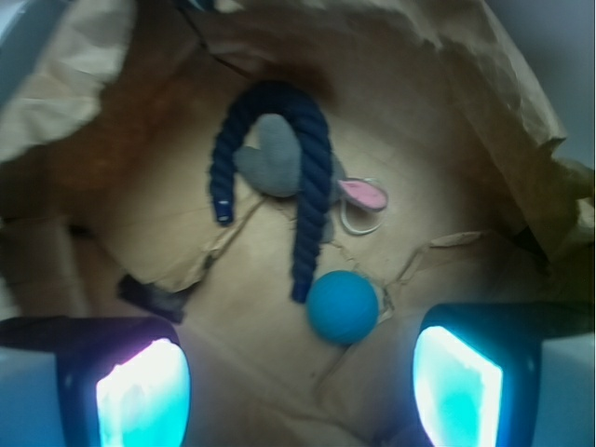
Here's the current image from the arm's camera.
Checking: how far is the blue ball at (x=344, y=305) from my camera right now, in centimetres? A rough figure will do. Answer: Looking through the camera, the blue ball at (x=344, y=305) is about 16 centimetres away.
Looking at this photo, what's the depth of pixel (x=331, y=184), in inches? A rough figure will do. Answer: The distance between the lens and pixel (x=331, y=184) is 6 inches.
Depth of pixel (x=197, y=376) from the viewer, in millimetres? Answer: The depth of pixel (x=197, y=376) is 201 millimetres.
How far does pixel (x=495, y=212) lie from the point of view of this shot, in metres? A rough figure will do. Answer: The range from the camera to pixel (x=495, y=212) is 0.18 metres.
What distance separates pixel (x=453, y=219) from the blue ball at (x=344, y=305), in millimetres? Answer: Measured in 3D, the distance from pixel (x=453, y=219) to the blue ball at (x=344, y=305) is 93 millimetres.
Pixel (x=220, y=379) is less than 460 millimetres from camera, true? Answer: Yes.
